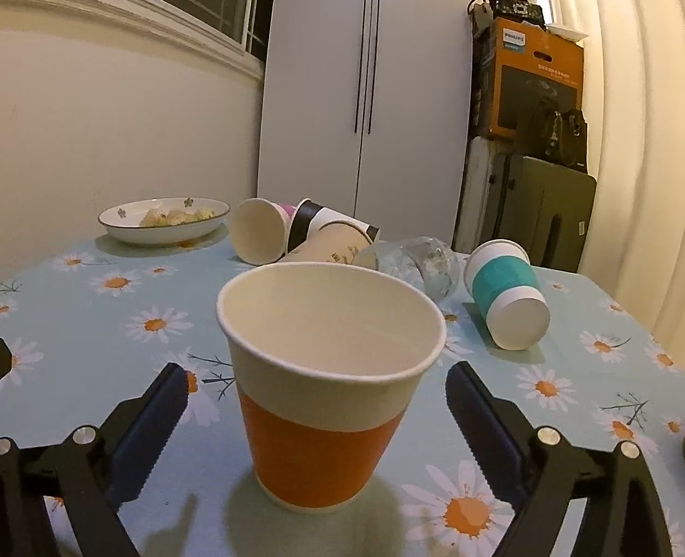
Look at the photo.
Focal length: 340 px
closer to viewer point (212,236) vs point (346,9): point (212,236)
depth reading for point (589,325): 12.2 inches
farther from camera (point (180,348) vs point (565,140)): point (565,140)
point (460,217) z distance from camera: 60.6 inches
point-to-point distance point (346,9)–point (212,236): 58.5 inches
point (383,353) depth from viewpoint: 4.9 inches
point (383,353) → point (565,140) length: 48.1 inches
